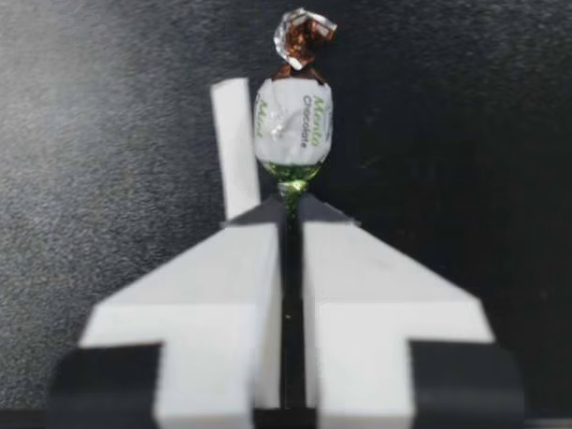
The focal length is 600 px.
viewer distance to the point at x=549, y=322: 15 centimetres
distance from camera to the point at x=521, y=198: 14 centimetres
lens-to-candy @ x=294, y=120 distance: 13 centimetres
range to the point at x=192, y=112: 14 centimetres
the point at x=521, y=145 distance to camera: 14 centimetres
the point at x=548, y=32 distance from viewpoint: 14 centimetres
the point at x=516, y=298 depth from viewpoint: 15 centimetres
the point at x=73, y=276 range from camera: 15 centimetres
